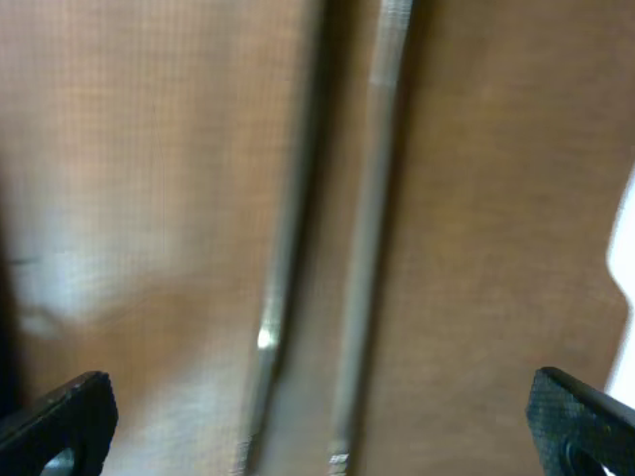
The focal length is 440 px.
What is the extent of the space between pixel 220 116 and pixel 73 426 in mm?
91

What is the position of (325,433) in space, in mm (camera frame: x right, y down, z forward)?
(3, 77, 171)

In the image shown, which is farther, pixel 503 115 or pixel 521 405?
pixel 521 405

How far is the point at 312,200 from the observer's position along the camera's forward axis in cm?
13.9

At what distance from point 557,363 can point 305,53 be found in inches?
5.13

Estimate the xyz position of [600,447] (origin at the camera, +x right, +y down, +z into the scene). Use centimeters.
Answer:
(4.7, 3.5, 7.1)

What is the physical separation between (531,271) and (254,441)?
125 mm

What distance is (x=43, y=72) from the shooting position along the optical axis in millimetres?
137

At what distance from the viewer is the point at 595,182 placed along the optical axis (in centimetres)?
12.6

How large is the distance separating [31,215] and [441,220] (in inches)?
5.56

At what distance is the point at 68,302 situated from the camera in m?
0.17

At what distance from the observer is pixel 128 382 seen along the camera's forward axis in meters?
0.18

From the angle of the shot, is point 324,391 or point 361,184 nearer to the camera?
point 361,184

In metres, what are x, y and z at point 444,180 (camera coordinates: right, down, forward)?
(0.038, -0.017, 0.131)

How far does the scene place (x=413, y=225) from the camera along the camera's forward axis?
138mm

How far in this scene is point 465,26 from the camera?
0.12 m

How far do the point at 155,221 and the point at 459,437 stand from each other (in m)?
0.14

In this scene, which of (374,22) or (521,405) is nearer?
(374,22)

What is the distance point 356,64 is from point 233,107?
3.9cm

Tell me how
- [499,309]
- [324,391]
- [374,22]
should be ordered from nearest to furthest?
[374,22], [499,309], [324,391]

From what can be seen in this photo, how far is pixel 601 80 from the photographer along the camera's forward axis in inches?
4.58

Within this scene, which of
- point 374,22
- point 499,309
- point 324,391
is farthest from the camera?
point 324,391

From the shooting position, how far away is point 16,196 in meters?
0.15
